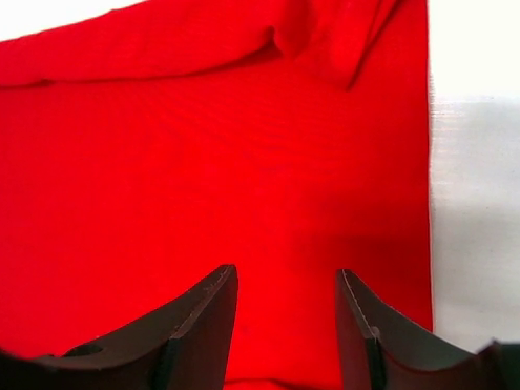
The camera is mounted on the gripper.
Prompt: Is my end effector aligned on the red cloth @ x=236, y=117 inside 1cm? Return JSON.
Response: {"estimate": false}

Prompt: Please tell me the depth of the red cloth as seen from the camera. Report lengths in cm. A rough figure will do. Return JSON.
Response: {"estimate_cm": 21}

